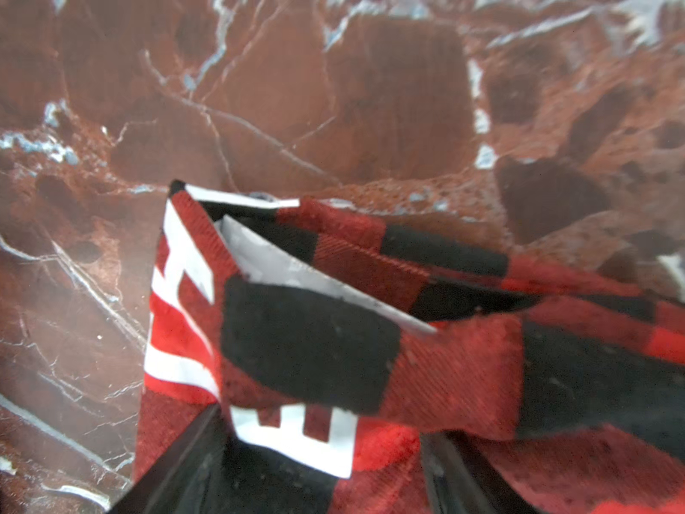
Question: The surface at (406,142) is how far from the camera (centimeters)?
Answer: In this image, the depth of the surface at (406,142) is roughly 8.8 cm.

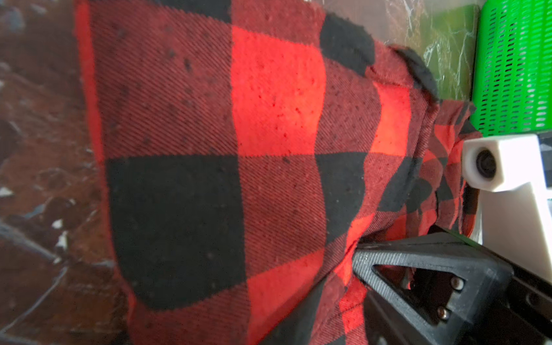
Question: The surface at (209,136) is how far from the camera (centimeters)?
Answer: In this image, the depth of the surface at (209,136) is roughly 7.0 cm.

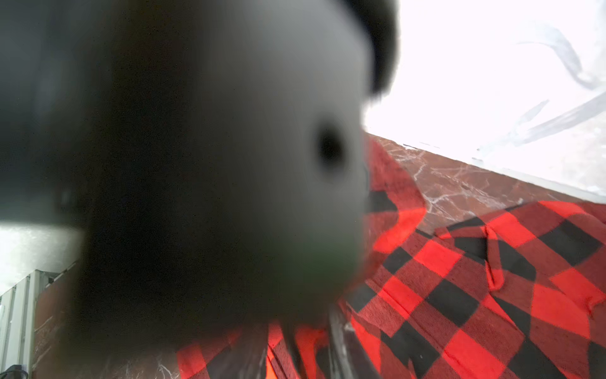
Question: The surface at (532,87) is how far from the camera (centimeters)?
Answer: In this image, the depth of the surface at (532,87) is roughly 27.7 cm.

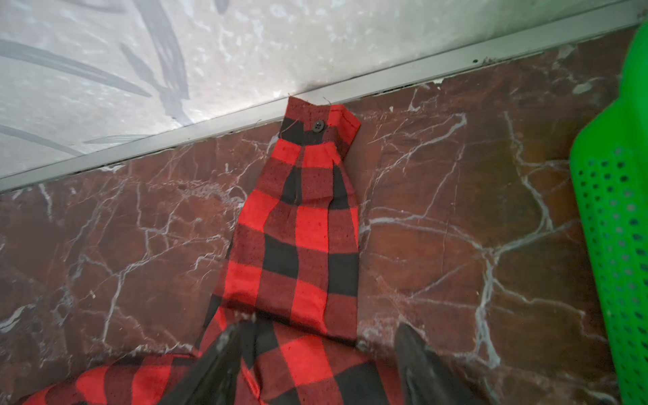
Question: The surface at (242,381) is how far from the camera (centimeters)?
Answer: In this image, the depth of the surface at (242,381) is roughly 21.2 cm.

